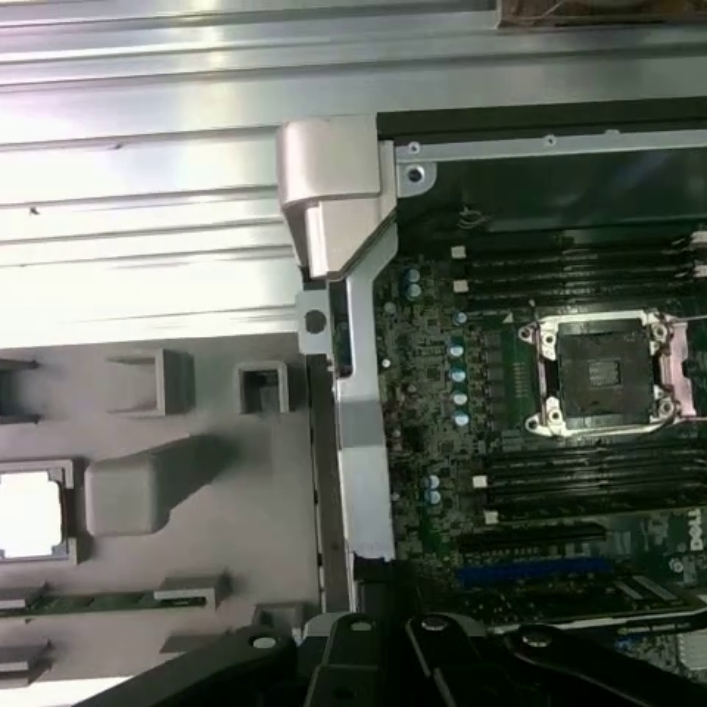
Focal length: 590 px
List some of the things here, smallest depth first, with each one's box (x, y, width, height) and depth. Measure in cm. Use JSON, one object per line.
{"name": "gray plastic block", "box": [84, 436, 135, 102], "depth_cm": 22.6}
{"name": "gray plastic block", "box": [153, 574, 77, 36], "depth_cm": 33.9}
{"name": "gray plastic block", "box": [109, 349, 85, 69], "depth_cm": 34.2}
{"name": "gray plastic block", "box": [237, 361, 55, 53], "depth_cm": 35.8}

